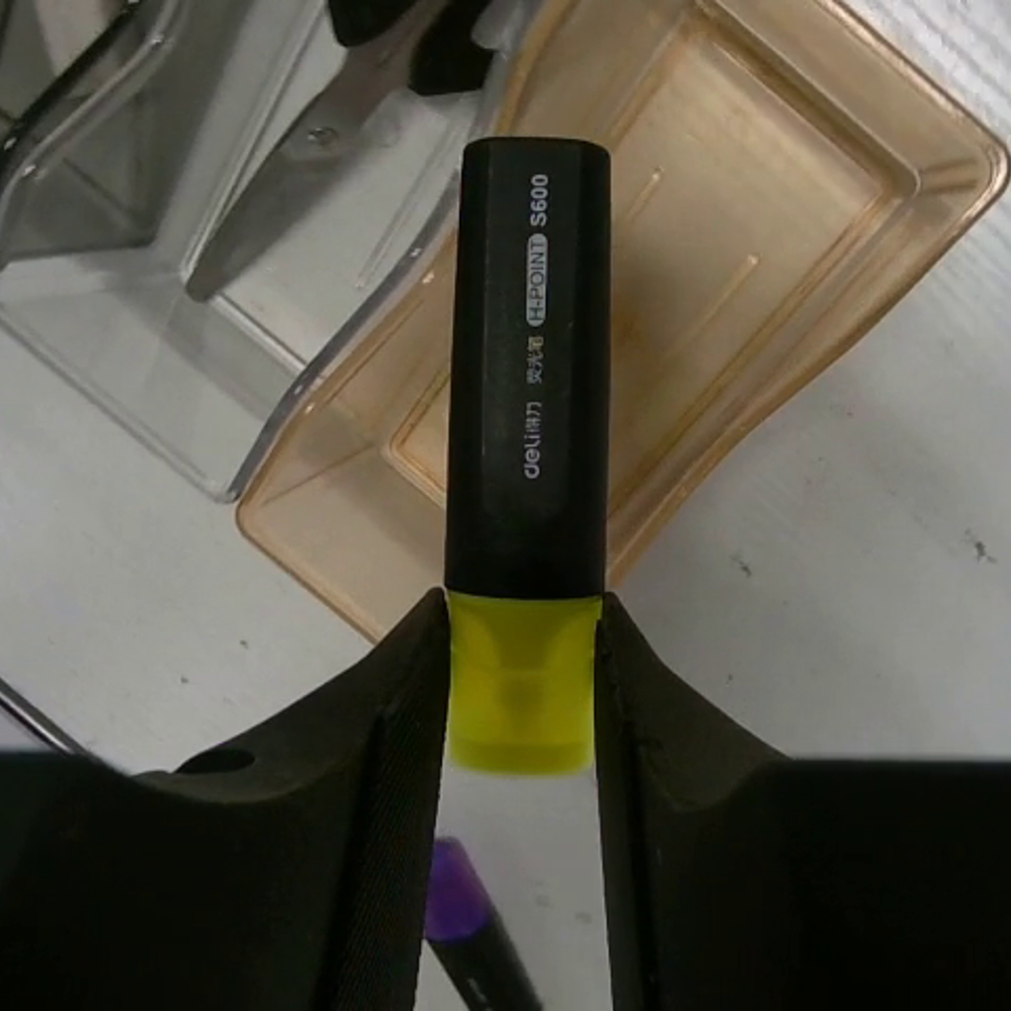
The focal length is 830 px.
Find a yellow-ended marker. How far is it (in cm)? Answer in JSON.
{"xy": [525, 559], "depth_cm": 13.5}
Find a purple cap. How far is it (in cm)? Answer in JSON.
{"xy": [460, 906], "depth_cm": 29.5}
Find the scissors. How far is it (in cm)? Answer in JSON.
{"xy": [403, 43], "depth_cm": 18.9}
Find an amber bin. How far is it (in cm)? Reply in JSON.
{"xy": [797, 173], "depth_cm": 19.9}
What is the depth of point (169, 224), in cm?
24.6
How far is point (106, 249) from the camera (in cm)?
25.4
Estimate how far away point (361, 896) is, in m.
0.073
